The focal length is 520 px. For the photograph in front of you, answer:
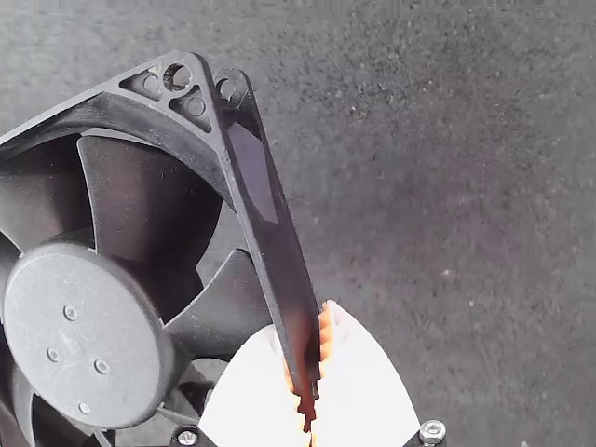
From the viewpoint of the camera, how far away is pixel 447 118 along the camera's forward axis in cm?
17.8

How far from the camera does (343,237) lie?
0.631 ft

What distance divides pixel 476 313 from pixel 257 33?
0.451 ft

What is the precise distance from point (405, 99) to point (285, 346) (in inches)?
4.14

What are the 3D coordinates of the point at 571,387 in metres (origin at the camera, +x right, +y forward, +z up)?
(0.117, 0.186, -0.067)

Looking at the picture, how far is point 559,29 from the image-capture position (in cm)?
16.2

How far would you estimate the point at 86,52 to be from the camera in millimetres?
196

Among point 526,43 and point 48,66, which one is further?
point 48,66

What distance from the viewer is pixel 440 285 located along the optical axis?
7.45 inches

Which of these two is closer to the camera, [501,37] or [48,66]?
[501,37]

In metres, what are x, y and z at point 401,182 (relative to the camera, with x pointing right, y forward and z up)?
(0.035, 0.185, 0.019)

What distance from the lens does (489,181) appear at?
17.9 cm

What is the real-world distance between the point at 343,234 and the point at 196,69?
101 mm

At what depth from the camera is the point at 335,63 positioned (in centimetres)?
18.0

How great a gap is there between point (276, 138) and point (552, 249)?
0.116 meters

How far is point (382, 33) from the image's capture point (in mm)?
175

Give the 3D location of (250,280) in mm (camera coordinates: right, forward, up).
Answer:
(-14, 132, -12)

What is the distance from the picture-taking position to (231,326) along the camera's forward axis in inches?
5.30

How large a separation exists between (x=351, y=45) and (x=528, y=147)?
7.7 cm

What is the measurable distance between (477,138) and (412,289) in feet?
0.205
